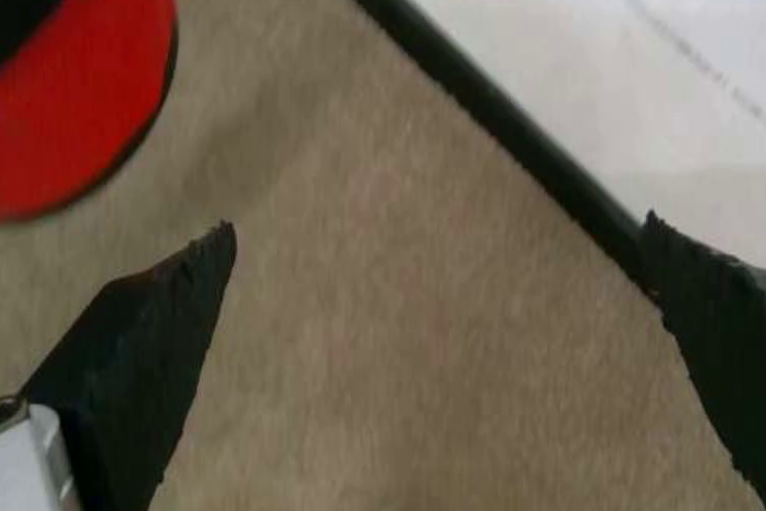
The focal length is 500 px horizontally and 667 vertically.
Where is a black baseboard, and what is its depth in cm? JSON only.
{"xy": [483, 93], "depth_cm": 53.5}
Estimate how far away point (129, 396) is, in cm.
8.0
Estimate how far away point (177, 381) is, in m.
0.096
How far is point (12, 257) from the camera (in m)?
0.500
